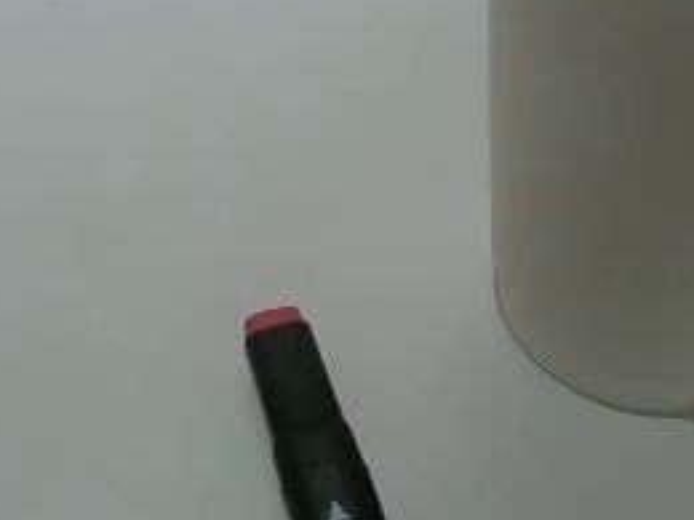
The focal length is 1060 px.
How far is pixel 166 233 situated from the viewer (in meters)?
0.24

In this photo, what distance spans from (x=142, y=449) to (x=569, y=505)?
0.275ft

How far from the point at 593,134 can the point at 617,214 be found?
0.02 metres

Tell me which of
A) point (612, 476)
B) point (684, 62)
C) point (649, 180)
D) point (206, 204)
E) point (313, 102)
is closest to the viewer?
point (684, 62)

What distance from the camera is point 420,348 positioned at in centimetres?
22.4

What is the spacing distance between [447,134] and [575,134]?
110 millimetres

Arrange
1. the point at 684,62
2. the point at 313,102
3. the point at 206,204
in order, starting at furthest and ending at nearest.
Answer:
the point at 313,102, the point at 206,204, the point at 684,62

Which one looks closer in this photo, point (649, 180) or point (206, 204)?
point (649, 180)

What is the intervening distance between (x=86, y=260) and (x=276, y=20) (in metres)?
0.09

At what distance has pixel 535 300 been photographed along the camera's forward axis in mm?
202

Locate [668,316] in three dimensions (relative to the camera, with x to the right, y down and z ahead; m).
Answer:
(0.054, 0.009, 0.176)

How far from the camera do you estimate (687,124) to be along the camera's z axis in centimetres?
13.6

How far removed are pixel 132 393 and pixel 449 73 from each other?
0.12 meters

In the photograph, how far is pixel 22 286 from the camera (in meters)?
0.23

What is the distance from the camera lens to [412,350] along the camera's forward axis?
0.22 meters

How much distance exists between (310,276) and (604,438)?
73mm

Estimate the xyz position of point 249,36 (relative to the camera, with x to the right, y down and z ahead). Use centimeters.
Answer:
(-2.6, -6.1, 28.7)

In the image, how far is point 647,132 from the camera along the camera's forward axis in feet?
0.46

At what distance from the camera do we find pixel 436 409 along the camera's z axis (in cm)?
21.5

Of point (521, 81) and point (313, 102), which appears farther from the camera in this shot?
point (313, 102)

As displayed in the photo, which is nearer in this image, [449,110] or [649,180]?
[649,180]

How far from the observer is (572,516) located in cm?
20.0

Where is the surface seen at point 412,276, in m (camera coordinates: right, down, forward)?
(0.015, 0.004, 0.236)
